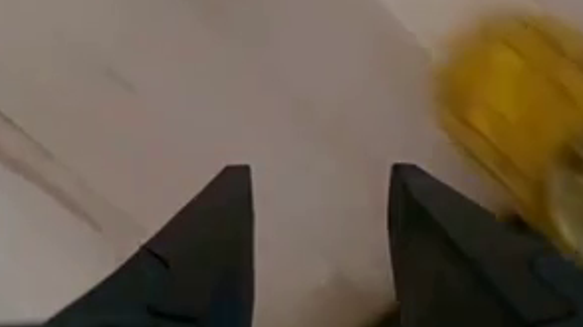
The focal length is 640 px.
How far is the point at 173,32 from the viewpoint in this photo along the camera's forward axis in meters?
0.248

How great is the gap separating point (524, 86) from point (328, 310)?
134 mm

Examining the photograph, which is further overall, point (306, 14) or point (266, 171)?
point (266, 171)

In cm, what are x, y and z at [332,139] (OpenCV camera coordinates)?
(1.6, -1.0, 26.8)

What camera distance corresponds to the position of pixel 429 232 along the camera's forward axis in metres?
0.097

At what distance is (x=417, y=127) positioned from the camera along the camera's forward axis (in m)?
0.266

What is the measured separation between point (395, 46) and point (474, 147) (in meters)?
0.050

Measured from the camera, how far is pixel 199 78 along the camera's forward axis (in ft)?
0.840

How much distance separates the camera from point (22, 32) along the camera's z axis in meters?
0.247

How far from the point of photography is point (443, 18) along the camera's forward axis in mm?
247

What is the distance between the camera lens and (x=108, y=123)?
0.264 metres

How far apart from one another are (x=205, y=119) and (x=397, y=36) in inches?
3.31

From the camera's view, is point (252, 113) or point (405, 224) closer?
point (405, 224)

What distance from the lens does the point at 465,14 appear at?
247 millimetres

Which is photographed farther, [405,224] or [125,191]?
[125,191]

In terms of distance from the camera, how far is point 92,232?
0.935ft

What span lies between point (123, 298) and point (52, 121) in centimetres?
21.7

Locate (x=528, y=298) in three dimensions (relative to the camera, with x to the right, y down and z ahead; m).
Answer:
(0.026, 0.015, 0.074)

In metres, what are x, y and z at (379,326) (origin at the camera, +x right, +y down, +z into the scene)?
(0.040, 0.073, 0.306)

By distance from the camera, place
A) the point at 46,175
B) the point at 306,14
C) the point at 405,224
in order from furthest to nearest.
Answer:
the point at 46,175
the point at 306,14
the point at 405,224

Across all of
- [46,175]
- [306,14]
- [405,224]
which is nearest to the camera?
[405,224]

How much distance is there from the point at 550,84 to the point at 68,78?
184mm

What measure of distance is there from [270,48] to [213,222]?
0.582ft
